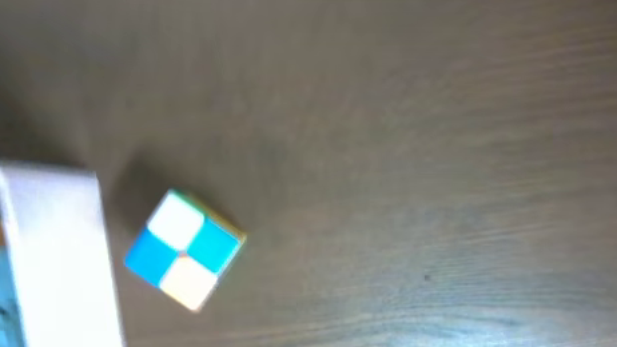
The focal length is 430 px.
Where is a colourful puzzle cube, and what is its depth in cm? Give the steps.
Location: (184, 248)
Edge pixels: (159, 287), (208, 211)
Size in the image = √((208 - 159)² + (287 - 211)²) = 90 px
Physical size ≈ 5.3 cm
Depth = focal length · physical size / size in the image = 430 · 5.3 / 90 = 25.3 cm
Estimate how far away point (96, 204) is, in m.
0.291
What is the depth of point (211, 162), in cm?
29.9
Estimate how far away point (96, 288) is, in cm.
27.4
